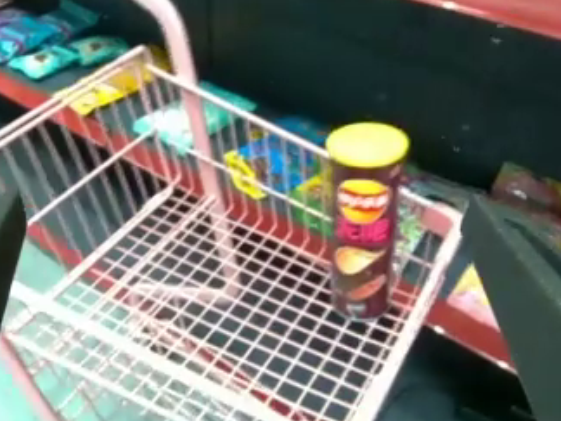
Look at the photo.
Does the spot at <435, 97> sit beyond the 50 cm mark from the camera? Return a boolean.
true
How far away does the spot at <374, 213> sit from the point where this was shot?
54.6 cm
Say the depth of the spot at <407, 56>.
97.1 cm
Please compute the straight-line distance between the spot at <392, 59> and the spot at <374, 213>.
51.9 cm
